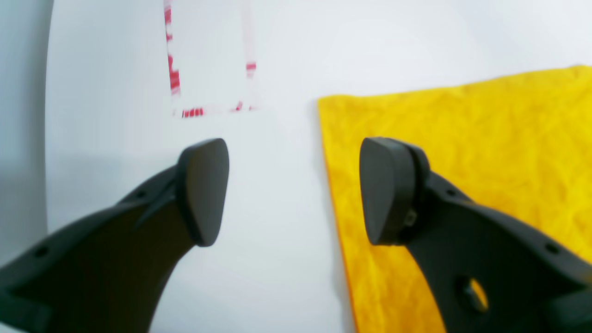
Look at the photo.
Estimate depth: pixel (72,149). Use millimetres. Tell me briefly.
Approximately 261 mm.
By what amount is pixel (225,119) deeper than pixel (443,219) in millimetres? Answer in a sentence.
The gap is 158 mm.
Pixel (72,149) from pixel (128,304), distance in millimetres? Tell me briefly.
Best guess: 285 mm.
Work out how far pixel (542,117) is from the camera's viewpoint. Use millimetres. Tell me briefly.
Somewhere near 185 mm.
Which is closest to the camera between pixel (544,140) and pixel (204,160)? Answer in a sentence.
The nearer one is pixel (204,160).
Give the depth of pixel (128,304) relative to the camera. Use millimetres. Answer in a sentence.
Its depth is about 62 mm.
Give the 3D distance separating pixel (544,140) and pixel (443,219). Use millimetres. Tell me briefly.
Around 183 mm.
